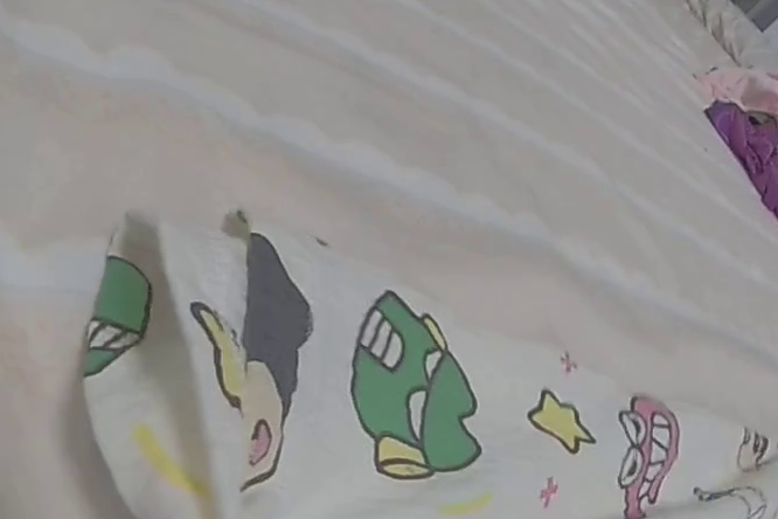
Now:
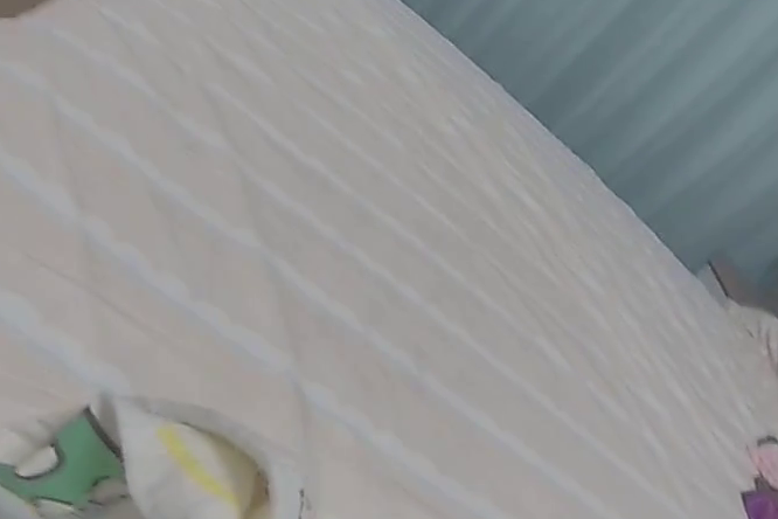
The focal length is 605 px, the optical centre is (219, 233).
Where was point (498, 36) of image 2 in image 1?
out of view
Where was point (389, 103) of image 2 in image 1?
out of view
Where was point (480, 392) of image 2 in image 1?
out of view
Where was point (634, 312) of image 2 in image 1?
out of view
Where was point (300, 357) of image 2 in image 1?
out of view
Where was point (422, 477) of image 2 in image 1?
out of view
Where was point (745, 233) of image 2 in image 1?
out of view
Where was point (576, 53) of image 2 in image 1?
out of view
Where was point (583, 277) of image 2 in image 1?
out of view
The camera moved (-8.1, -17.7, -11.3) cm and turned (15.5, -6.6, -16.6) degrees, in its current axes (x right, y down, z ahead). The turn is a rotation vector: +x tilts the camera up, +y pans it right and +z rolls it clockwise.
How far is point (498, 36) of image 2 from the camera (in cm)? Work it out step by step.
In image 1: out of view, so can't triangulate
Depth by eye ~ 141.4 cm
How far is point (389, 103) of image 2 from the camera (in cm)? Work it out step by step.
In image 1: out of view, so can't triangulate
Depth by eye ~ 74.3 cm
